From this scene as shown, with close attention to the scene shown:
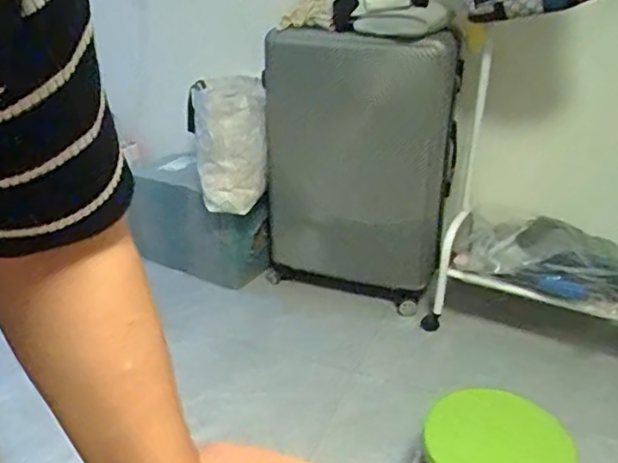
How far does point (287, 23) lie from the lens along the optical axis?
164.4 centimetres

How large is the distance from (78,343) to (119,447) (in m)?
0.068

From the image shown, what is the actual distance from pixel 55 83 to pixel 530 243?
57.03 inches

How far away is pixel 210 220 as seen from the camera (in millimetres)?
1861

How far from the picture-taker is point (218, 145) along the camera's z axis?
165.2cm

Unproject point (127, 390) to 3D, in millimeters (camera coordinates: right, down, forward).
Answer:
(-109, 96, 368)

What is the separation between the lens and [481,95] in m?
1.606

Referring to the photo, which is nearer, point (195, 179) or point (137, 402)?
point (137, 402)

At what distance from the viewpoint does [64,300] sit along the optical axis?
0.366 metres

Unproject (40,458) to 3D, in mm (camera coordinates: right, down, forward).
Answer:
(-550, 464, 1245)

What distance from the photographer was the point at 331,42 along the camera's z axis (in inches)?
65.32

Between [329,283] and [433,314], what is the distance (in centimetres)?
34.4

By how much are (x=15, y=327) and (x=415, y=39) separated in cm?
138.8

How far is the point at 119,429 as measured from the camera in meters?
0.368

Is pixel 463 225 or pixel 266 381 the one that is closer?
pixel 266 381

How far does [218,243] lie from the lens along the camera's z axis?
1.868 metres

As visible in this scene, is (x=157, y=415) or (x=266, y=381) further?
(x=266, y=381)

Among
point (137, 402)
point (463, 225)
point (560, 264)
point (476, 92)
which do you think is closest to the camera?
point (137, 402)

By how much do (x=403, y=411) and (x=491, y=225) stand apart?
0.644 meters

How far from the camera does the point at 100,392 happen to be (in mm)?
368

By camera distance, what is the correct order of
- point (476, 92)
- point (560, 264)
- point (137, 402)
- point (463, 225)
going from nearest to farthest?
point (137, 402), point (560, 264), point (476, 92), point (463, 225)

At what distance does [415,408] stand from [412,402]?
0.084 feet

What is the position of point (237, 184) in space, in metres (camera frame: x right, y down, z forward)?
(-0.192, -0.125, 1.628)
